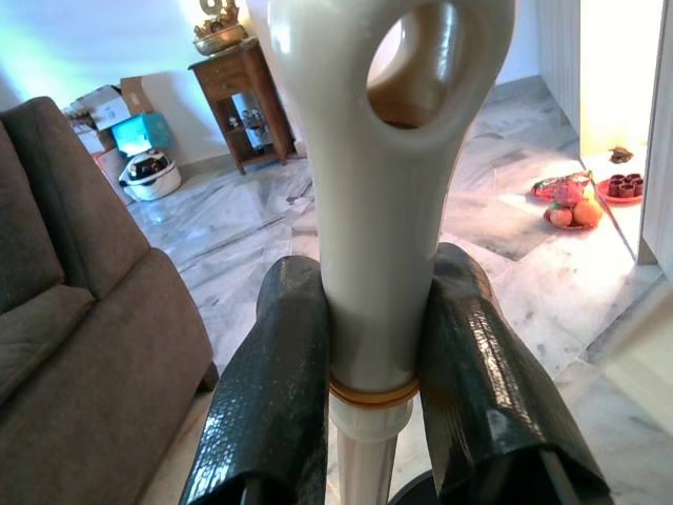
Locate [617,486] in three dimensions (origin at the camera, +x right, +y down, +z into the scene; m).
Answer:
(0.459, 0.391, 0.715)

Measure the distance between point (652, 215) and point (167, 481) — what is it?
1.261m

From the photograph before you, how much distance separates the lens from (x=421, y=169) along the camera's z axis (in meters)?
0.063

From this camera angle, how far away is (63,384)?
76.9 cm

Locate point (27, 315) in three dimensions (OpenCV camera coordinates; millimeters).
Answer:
(-556, 114, 761)

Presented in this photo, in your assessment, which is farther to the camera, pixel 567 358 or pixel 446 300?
pixel 567 358

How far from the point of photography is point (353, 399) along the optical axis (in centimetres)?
9.3

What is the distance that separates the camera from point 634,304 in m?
0.986

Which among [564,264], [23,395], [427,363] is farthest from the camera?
[564,264]

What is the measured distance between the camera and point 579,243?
1209mm

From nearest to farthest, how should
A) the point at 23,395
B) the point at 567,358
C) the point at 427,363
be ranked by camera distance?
the point at 427,363, the point at 23,395, the point at 567,358

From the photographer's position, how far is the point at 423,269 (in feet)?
0.249

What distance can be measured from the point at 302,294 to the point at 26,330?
0.870 m

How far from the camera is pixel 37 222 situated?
31.08 inches

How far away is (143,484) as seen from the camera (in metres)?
0.913

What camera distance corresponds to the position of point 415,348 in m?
0.086

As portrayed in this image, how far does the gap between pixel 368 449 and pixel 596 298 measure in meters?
1.102

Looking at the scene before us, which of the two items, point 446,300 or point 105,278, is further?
point 105,278

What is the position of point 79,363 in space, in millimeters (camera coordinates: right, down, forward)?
(-481, 207, 788)

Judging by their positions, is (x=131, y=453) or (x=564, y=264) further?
(x=564, y=264)

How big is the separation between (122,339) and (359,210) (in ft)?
3.015

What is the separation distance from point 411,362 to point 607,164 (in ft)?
5.353

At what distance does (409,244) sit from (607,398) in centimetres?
95.6
